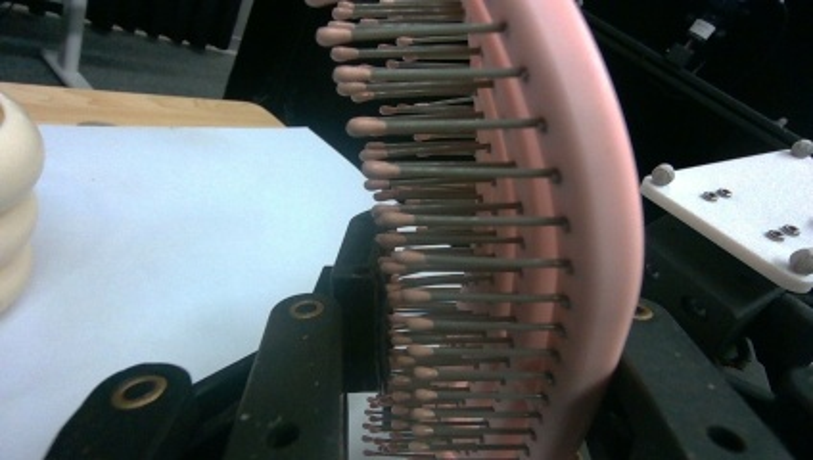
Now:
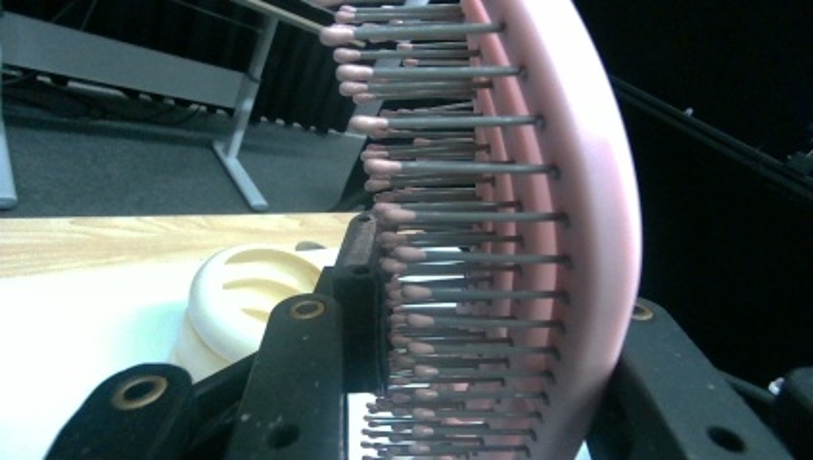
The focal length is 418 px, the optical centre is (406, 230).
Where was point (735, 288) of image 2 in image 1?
hidden
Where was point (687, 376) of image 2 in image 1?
on the gripper
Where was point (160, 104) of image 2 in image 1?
out of view
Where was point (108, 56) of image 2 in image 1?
out of view
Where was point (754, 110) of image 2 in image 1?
[640, 0]
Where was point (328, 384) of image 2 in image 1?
on the gripper
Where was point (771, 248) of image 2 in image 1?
[649, 143]
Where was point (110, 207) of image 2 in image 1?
out of view
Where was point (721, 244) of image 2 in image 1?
hidden
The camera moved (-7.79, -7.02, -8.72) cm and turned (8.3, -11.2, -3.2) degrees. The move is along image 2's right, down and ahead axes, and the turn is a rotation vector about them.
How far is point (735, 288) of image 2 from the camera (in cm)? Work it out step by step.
Same point in image 1: hidden, so can't triangulate
Depth: about 95.9 cm
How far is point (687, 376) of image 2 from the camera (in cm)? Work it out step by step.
Same point in image 1: it moves with the camera, so can't triangulate
Depth: about 5.9 cm
